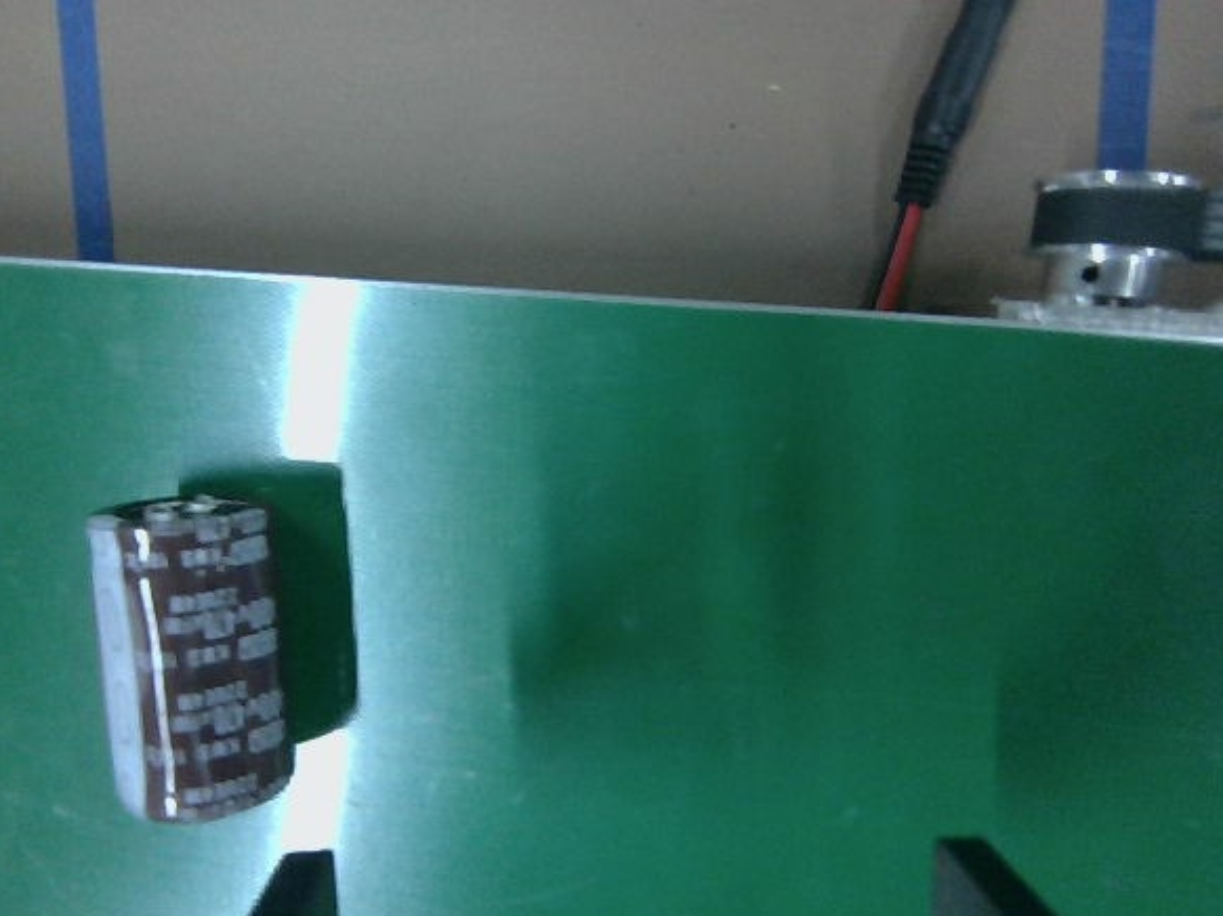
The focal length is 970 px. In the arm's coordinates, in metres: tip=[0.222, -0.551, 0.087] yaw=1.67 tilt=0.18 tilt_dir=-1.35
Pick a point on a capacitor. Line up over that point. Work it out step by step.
Capacitor: at (183, 578)
Spot straight below the gripper: (640, 808)
Gap right in the picture ≈ -0.077 m
Gap up in the picture ≈ 0.046 m
Picture right, in the arm's axes = (cos(yaw), sin(yaw)) = (cos(1.67), sin(1.67)) = (-0.099, 0.995)
Picture up, in the arm's axes = (-sin(yaw), cos(yaw)) = (-0.995, -0.099)
Move = gap right × picture right + gap up × picture up = -0.077 × (-0.099, 0.995) + 0.046 × (-0.995, -0.099) = (-0.038, -0.081) m
Target = tip + move = (0.222, -0.551) + (-0.038, -0.081) = (0.184, -0.632) m
Length of the move = √((-0.038)² + (-0.081)²) = 0.089 m
Lined up already (within 0.02 m)? 0.089 ≥ 0.02, so no
